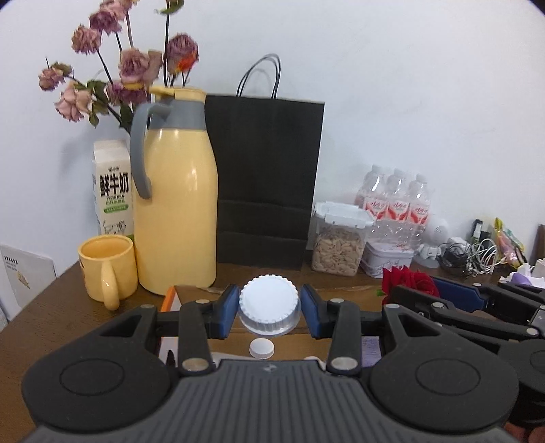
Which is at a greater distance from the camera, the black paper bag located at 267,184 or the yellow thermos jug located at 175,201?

The black paper bag.

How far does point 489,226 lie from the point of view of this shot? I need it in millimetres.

Around 612 millimetres.

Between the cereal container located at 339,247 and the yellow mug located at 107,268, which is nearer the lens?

The yellow mug.

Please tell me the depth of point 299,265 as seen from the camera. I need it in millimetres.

Around 510 millimetres.

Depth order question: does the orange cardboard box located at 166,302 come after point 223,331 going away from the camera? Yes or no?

Yes.

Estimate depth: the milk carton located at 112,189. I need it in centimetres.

Around 40.2 centimetres.

